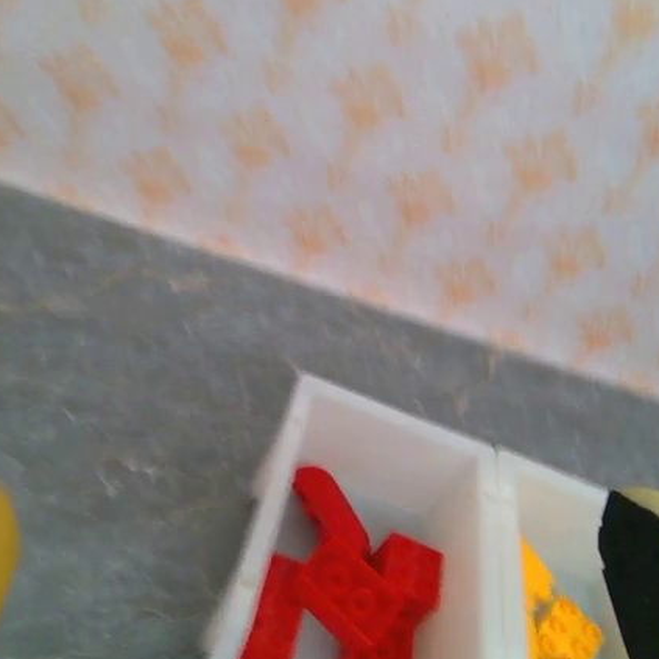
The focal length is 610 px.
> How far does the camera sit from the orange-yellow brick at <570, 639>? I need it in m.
0.352 m
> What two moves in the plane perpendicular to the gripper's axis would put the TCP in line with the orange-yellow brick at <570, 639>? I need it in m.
right 0.157 m, then down 0.260 m
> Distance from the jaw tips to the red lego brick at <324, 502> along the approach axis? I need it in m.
0.191 m
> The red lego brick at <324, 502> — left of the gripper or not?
no
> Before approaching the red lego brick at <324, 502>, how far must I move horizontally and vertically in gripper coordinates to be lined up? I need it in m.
right 0.013 m, then down 0.182 m
